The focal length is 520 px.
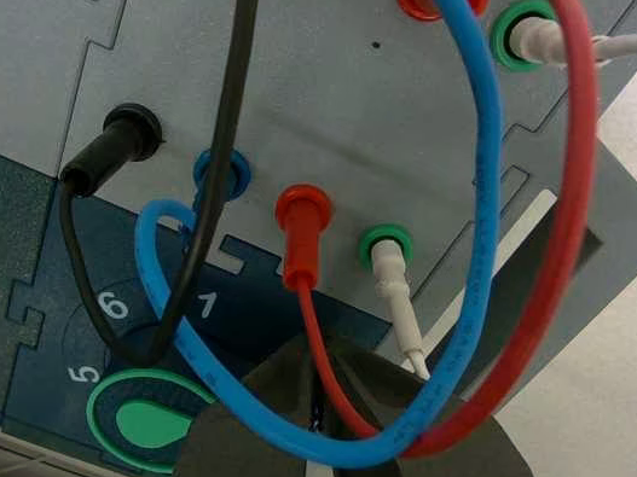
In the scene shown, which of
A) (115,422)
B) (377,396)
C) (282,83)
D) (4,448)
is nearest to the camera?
(377,396)

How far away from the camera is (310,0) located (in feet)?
0.358

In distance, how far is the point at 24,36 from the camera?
0.113 metres

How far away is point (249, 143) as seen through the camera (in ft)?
0.406

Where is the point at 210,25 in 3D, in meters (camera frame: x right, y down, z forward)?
(-0.024, -0.046, 0.112)

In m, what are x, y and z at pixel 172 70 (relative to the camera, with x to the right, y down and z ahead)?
(-0.033, -0.038, 0.116)

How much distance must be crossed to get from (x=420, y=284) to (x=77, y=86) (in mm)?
99

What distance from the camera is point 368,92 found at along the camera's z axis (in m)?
0.118

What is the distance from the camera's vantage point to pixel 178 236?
13.6cm

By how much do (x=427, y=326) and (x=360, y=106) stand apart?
66 millimetres

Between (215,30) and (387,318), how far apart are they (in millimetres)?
87

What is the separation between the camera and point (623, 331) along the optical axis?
22.7 centimetres

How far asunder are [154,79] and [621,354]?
0.741 feet

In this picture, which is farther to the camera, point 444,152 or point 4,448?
point 4,448

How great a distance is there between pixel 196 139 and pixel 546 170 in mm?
84

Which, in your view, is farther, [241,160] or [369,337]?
[369,337]

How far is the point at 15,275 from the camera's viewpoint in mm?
144

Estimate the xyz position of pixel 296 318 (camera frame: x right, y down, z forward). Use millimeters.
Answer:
(-7, 23, 148)

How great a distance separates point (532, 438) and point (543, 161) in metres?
0.196

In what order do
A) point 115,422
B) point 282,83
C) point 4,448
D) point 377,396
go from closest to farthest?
point 377,396 → point 282,83 → point 115,422 → point 4,448

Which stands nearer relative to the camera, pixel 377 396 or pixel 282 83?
pixel 377 396

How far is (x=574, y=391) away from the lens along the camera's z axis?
0.814ft

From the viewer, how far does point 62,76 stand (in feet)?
0.384
